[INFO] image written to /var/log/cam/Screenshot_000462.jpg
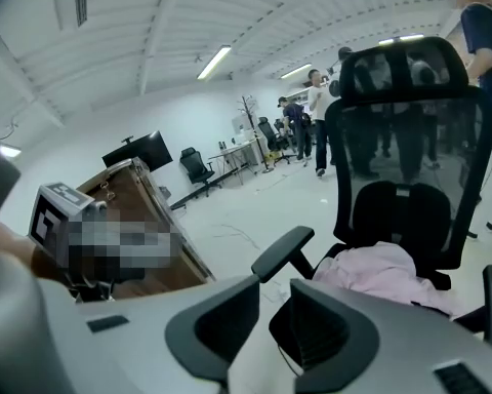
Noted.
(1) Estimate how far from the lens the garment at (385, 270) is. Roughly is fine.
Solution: Approx. 0.3 m
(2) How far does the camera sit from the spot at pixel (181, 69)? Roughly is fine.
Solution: Approx. 2.9 m
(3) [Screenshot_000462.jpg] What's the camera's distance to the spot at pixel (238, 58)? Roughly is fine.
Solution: Approx. 3.3 m
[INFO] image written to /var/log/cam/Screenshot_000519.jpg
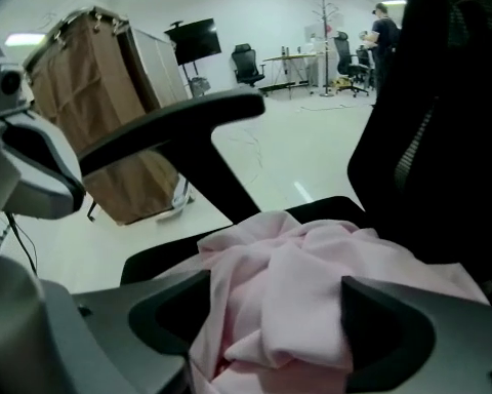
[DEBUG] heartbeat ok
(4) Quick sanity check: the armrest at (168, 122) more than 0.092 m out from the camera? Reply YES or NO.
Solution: YES
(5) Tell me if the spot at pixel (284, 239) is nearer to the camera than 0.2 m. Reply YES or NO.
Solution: YES
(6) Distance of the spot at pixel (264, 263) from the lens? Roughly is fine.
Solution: Approx. 0.1 m
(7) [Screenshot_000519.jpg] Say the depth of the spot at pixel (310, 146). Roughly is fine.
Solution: Approx. 1.2 m
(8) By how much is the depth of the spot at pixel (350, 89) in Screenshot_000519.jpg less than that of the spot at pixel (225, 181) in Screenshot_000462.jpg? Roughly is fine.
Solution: 1.9 m
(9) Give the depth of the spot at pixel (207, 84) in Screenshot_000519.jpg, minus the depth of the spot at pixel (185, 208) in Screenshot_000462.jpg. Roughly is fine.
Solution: -0.8 m
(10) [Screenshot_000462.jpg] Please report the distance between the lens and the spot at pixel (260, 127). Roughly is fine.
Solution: Approx. 3.5 m
